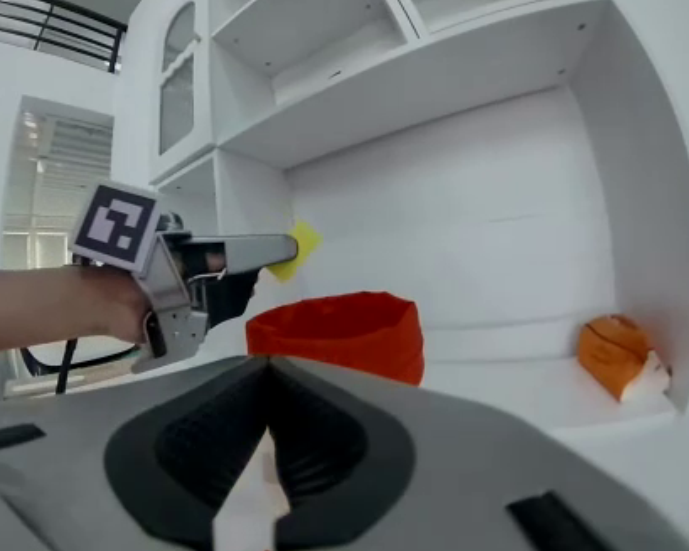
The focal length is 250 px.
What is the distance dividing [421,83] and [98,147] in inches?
118.79

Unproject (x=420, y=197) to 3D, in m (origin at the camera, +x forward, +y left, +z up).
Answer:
(0.495, -0.153, 0.146)

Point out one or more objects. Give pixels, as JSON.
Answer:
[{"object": "yellow block", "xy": [304, 241]}, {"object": "container", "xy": [339, 337]}]

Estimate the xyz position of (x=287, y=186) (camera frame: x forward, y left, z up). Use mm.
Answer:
(599, 138, 222)

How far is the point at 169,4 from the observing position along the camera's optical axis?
2.512ft

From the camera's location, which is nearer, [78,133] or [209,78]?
[209,78]

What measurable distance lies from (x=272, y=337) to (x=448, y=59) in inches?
15.79

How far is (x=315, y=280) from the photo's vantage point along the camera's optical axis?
2.012ft

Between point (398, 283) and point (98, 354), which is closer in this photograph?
point (398, 283)

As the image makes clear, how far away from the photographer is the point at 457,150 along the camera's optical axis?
0.45 m

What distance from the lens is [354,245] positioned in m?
0.56

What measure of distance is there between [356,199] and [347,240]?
9.0cm

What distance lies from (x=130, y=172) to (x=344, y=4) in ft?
4.69

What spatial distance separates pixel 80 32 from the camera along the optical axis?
82.1 centimetres

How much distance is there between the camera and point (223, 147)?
15.99 inches

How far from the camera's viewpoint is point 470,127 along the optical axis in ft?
1.41

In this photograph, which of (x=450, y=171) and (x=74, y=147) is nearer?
(x=450, y=171)

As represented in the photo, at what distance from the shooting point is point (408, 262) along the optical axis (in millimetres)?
524
